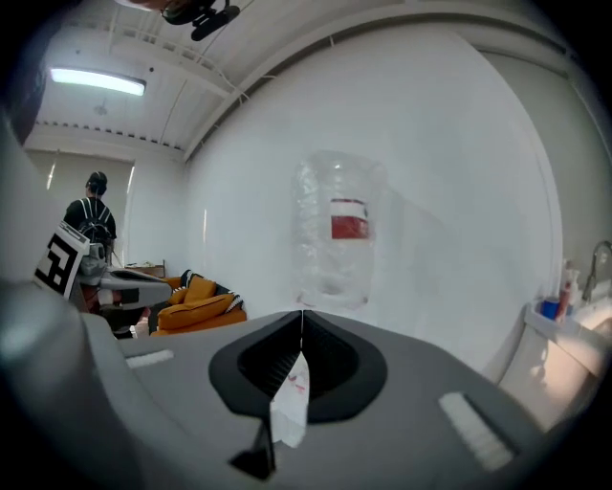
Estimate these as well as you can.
From the look of it, the spot at pixel (276, 288) is 36.5 inches from the camera.
The scene depth at the spot at pixel (171, 245) is 91.6 inches.
Of the pair the spot at pixel (187, 191) and the spot at pixel (432, 229), the one farther out is the spot at pixel (187, 191).
The spot at pixel (297, 156) lies at roughly 34.6 inches from the camera.
The spot at pixel (182, 263) sits 91.1 inches from the camera.
The estimated depth of the spot at pixel (288, 224) from the camera is 35.3 inches.
The straight-line distance between the spot at pixel (432, 229) and the spot at pixel (297, 156) is 34.0 inches.
The spot at pixel (171, 245) lies at a distance from the spot at pixel (187, 191) of about 44.4 inches.
